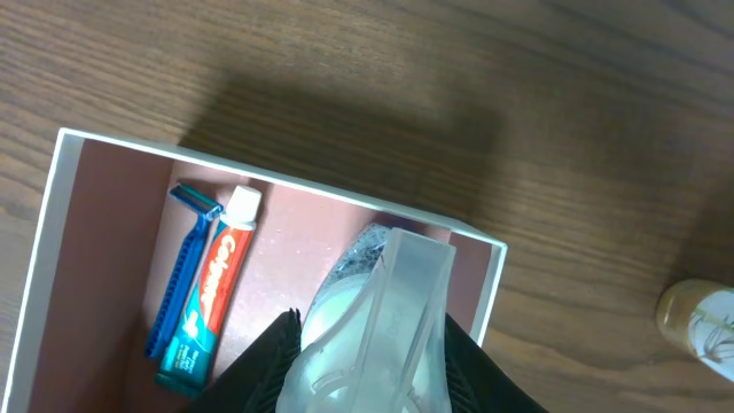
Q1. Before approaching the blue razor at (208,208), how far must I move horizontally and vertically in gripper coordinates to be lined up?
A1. 3.7 inches to the left; 0.9 inches down.

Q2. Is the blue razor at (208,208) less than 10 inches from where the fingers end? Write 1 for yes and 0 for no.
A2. 1

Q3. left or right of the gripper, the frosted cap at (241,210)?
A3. Left.

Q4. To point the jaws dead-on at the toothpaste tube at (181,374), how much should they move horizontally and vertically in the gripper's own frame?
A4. 4.7 inches to the left; 5.1 inches down.

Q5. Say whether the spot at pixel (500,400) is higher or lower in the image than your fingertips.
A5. Lower.

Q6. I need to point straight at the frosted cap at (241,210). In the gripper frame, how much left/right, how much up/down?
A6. 2.9 inches to the left; 1.0 inches down.

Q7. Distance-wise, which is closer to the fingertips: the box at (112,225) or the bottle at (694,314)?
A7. The box.

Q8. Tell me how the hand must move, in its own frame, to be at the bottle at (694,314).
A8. 7.6 inches to the right; 3.0 inches down; 3.9 inches forward.

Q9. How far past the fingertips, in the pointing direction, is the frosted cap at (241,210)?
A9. 5.1 inches.

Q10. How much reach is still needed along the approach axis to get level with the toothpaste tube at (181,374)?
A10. 3.9 inches.

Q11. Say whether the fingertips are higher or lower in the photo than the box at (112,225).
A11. Lower.

